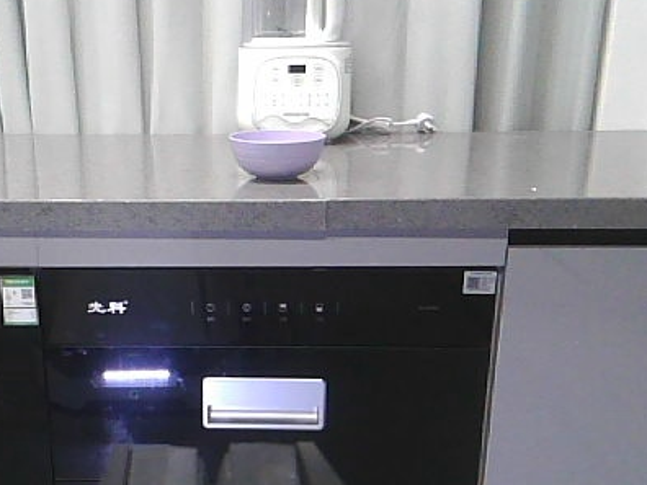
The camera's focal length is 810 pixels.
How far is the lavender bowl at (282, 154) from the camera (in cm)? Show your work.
Physical size ≈ 11.4 cm
Opposite edges: (234, 154), (319, 154)
Apparent size = 319 − 234 = 85 px
Distance = focal length × physical size ÷ apparent size = 810 × 11.4 ÷ 85 = 108.6 cm
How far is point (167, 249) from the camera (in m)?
1.032
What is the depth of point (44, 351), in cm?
108.1
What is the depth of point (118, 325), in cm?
106.8
